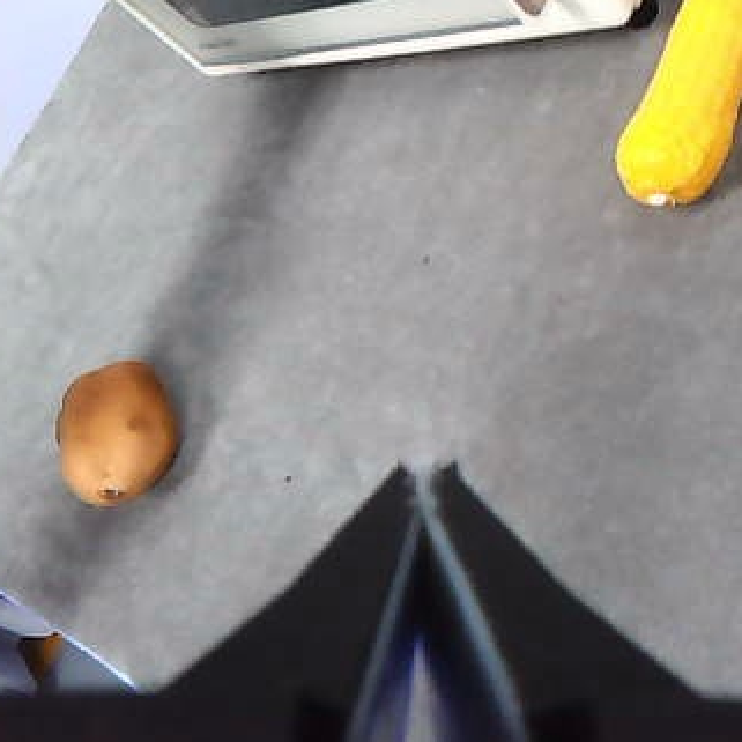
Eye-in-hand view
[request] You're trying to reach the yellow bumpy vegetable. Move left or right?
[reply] right
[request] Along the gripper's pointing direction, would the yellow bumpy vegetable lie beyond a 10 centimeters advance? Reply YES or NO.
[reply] YES
